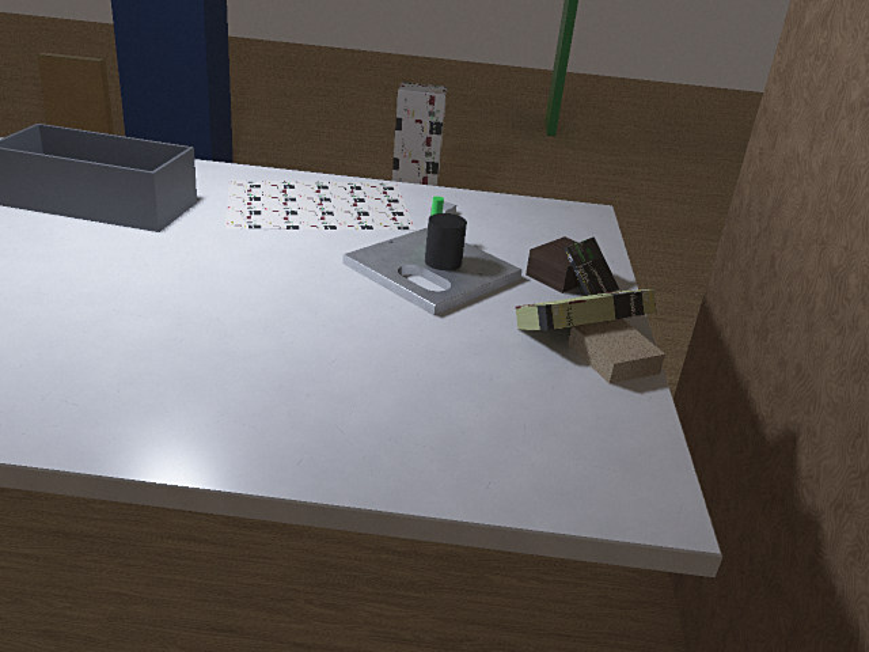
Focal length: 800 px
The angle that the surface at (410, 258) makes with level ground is 1°.
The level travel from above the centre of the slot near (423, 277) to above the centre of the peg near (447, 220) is 6.0 cm.
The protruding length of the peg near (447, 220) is 6.5 cm.
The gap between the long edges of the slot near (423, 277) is 4.3 cm.
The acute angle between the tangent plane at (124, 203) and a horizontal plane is 90°.
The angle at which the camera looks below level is 30°.
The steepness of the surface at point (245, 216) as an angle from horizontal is 0°.
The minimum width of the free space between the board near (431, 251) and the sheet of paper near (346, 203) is 2.7 cm.
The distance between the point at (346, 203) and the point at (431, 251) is 29.0 cm.
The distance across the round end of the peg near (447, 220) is 5.4 cm.
